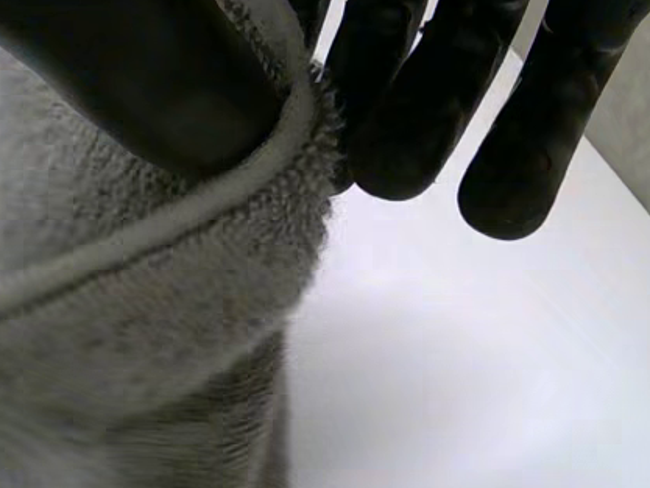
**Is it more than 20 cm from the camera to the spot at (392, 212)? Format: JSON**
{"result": true}

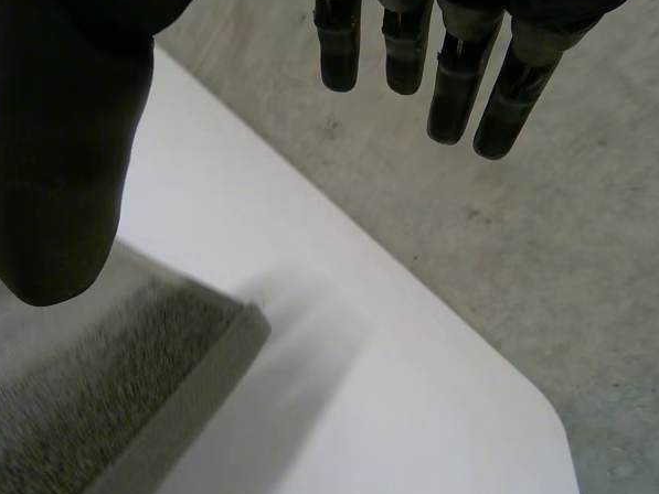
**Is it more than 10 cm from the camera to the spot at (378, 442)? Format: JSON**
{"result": true}

